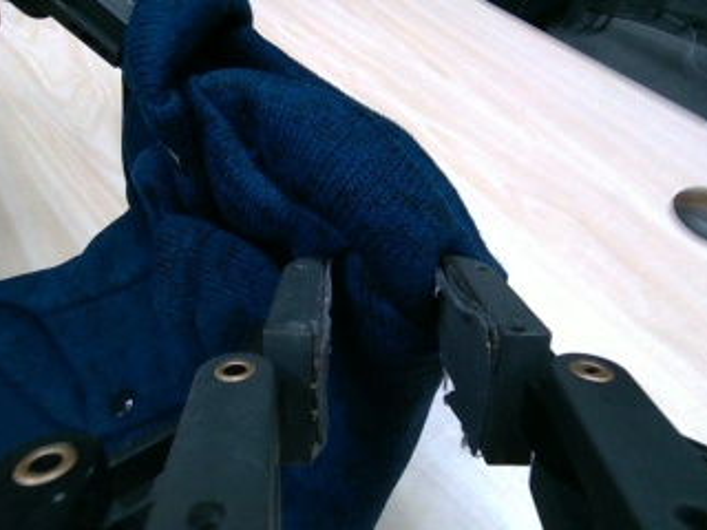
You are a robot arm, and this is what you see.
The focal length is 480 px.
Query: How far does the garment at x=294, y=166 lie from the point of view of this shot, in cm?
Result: I'd say 11.3 centimeters.
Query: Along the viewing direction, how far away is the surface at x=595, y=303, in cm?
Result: I'd estimate 27.0 centimeters.
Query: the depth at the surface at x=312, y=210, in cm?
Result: About 11.6 centimeters from the camera.
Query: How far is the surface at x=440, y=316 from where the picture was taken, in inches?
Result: Approximately 3.9 inches.
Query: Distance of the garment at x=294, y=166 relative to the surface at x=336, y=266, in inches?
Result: Around 1.0 inches, point to point.
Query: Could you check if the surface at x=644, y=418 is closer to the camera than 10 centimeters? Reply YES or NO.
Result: YES
